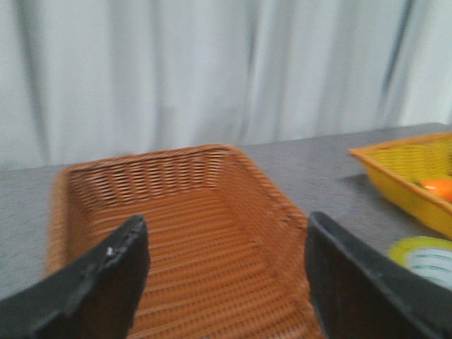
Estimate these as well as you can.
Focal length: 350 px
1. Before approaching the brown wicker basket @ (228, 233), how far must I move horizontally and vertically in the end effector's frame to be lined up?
It's 0.006 m to the right and 0.162 m down.
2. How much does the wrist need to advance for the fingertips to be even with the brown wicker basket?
0.260 m from the fingertips.
